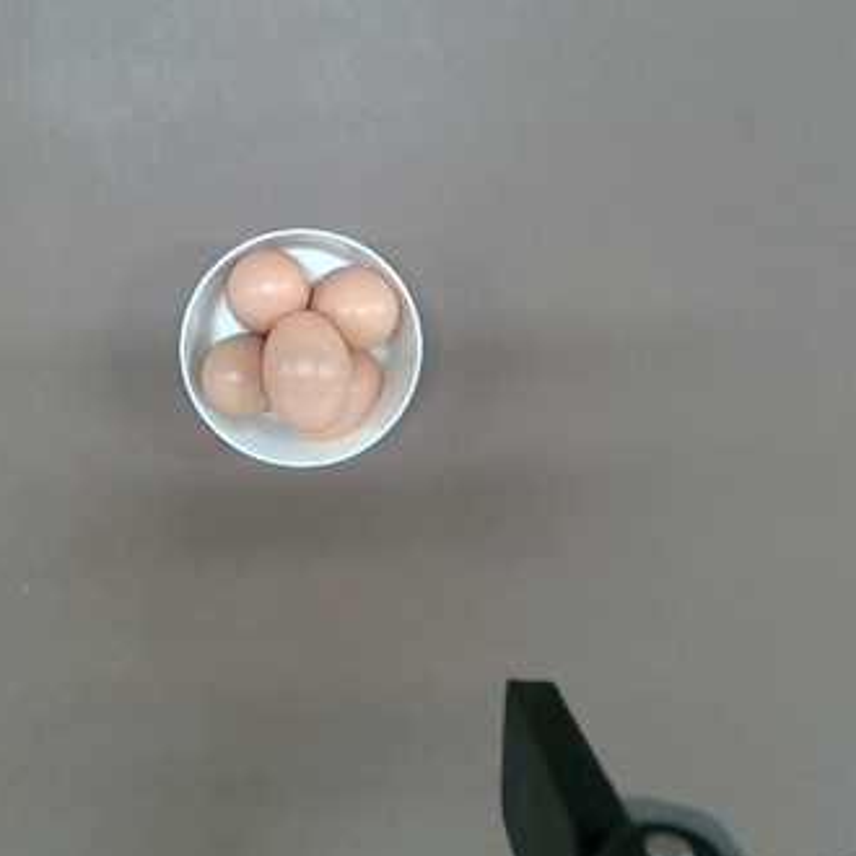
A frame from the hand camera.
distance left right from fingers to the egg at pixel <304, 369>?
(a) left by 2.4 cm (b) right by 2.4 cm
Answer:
b
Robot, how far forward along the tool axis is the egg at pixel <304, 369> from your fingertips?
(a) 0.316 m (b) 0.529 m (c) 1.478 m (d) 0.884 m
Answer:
a
